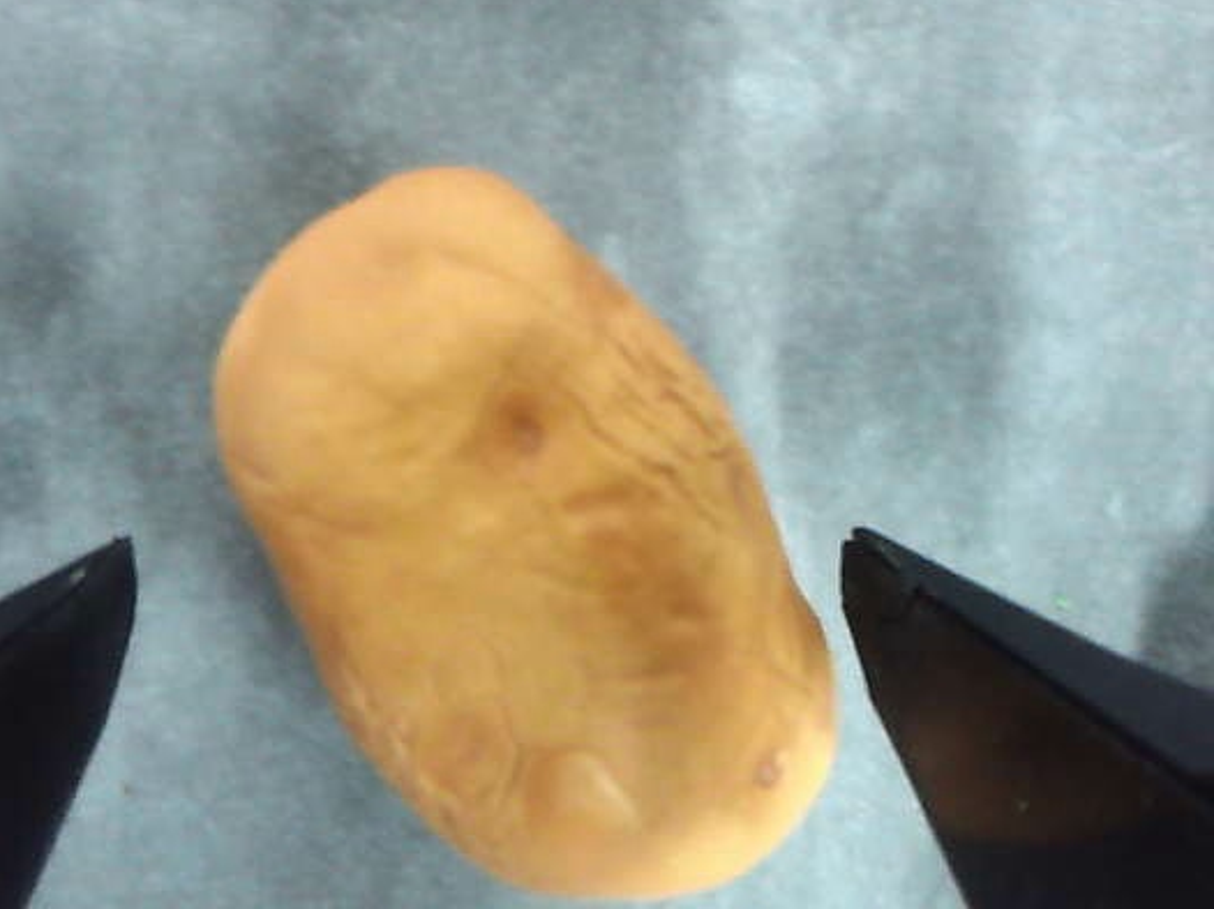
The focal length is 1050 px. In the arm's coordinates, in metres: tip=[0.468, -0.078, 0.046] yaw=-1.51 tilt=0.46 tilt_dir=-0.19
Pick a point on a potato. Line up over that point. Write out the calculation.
Potato: at (522, 541)
Where the gripper would land: (492, 568)
Offset right in the picture ≈ 0.001 m
Offset up in the picture ≈ 0.006 m
Picture right, in the arm's axes = (cos(yaw), sin(yaw)) = (cos(-1.51), sin(-1.51)) = (0.061, -0.998)
Picture up, in the arm's axes = (-sin(yaw), cos(yaw)) = (0.998, 0.061)
Move = offset right × picture right + offset up × picture up = 0.001 × (0.061, -0.998) + 0.006 × (0.998, 0.061) = (0.006, -0.001) m
New position = tip + move = (0.468, -0.078) + (0.006, -0.001) = (0.474, -0.079) m
Length of the move = √(0.006² + (-0.001)²) = 0.006 m
Lined up to begin with (within 0.02 m)? 0.006 < 0.02, so yes
